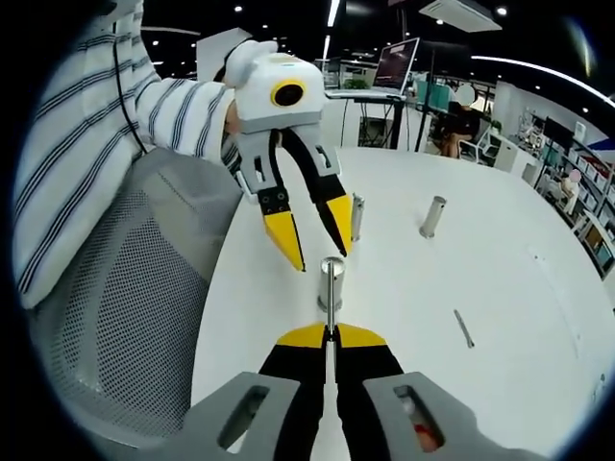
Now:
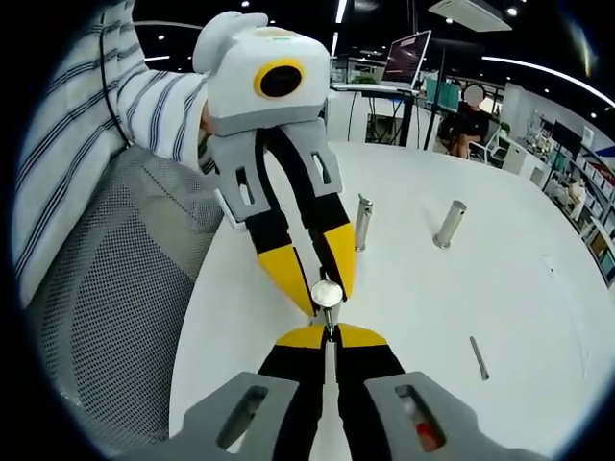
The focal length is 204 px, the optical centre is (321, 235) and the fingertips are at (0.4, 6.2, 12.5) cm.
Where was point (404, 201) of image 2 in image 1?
[392, 198]
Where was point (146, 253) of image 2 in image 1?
[164, 256]
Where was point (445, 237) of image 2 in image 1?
[429, 229]
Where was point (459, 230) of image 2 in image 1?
[442, 222]
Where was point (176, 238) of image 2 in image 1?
[190, 243]
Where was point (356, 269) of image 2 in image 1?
[352, 256]
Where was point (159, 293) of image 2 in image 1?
[176, 295]
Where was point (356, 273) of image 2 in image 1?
[351, 260]
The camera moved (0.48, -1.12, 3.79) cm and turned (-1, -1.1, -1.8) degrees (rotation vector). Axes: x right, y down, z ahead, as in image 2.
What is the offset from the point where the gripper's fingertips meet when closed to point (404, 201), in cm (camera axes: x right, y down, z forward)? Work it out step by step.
Match in image 1: (392, 198)
Lens distortion: small
Without the rotation = (392, 198) rotated by (1, 1.1, 1.8) degrees = (398, 196)
Parallax in x = 398 − 404 = -6 px, too small to triangulate
Depth ≈ 31.6 cm
Right of the camera ≈ 13.8 cm
Down from the camera ≈ -5.7 cm
Offset = (right, down, depth) − fingertips = (13.8, -5.7, 31.6) − (0.4, 6.2, 12.5) = (13.4, -11.9, 19.1) cm
Between the fingers? no
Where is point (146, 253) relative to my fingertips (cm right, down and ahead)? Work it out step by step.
Match in image 1: (164, 256)
Lens distortion: too large to triangulate
Depth ≈ 17.6 cm
Right of the camera ≈ -20.8 cm
Down from the camera ≈ 2.1 cm
Offset = (right, down, depth) − fingertips = (-20.8, 2.1, 17.6) − (0.4, 6.2, 12.5) = (-21.2, -4.1, 5.1) cm
Between the fingers? no
